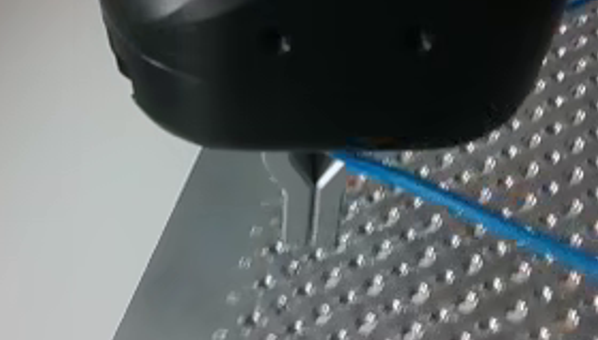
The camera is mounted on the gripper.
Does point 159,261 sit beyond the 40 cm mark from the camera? no
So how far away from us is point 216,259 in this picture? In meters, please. approximately 0.316 m
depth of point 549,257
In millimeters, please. approximately 297 mm
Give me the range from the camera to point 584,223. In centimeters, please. approximately 30.6 cm
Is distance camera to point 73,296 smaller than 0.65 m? yes
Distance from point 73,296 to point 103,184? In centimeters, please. approximately 7.2 cm
